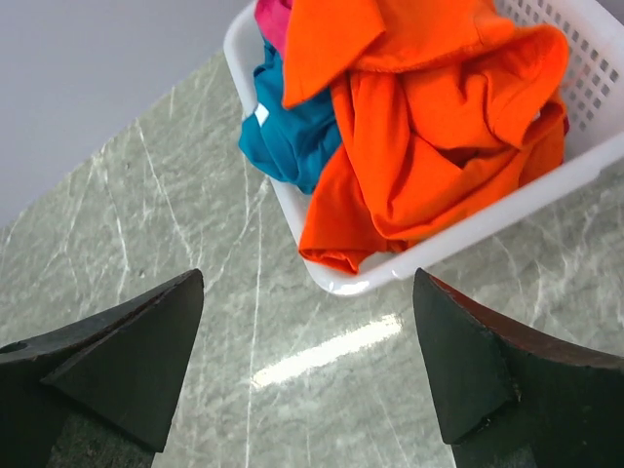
the orange cloth seen at 443,87 forward separation from the gripper tips along the tool axis - 17.5 centimeters
fingertips to the basket seen at 595,90 - 26.4 centimeters
the orange cloth seen at 443,87 left-right relation to gripper - Right
